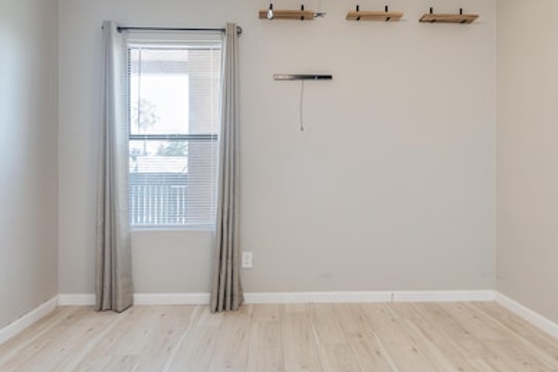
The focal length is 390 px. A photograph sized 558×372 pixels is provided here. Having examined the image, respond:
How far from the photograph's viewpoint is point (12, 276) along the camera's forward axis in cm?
272

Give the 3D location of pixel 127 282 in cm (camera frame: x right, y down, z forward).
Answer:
(-120, 75, 321)

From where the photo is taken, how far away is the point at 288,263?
3.31 m

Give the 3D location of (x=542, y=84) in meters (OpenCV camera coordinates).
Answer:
(1.87, -0.73, 2.69)

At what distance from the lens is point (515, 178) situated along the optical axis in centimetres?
303

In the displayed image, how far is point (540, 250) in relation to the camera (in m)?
2.78

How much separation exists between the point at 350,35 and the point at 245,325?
2431 millimetres

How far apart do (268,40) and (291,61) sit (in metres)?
0.25

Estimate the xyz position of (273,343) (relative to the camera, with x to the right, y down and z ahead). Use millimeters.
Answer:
(-27, 1008, 2600)

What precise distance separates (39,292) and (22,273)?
0.92ft

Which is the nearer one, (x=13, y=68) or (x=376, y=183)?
(x=13, y=68)

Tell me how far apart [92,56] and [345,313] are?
2.88m

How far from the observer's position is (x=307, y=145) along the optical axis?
3259 mm

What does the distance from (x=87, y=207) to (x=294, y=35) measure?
2.21 meters

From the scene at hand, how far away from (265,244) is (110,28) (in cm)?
213

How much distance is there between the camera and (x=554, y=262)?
2.64m

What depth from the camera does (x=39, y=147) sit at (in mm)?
2989

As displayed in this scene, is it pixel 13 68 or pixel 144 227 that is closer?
pixel 13 68

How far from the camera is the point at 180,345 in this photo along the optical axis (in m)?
2.61

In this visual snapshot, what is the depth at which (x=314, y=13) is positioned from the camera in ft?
9.77

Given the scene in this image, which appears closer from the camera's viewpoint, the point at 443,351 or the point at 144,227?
the point at 443,351
